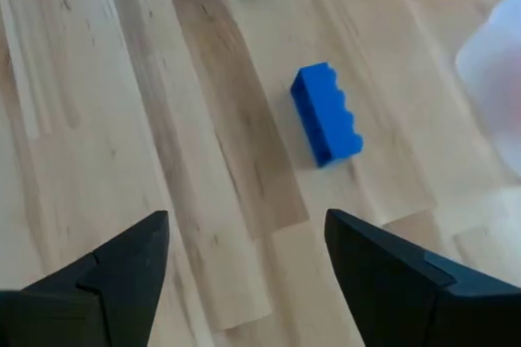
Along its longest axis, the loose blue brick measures 64 mm.
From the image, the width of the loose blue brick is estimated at 32 mm.
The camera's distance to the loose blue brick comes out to 206 mm.
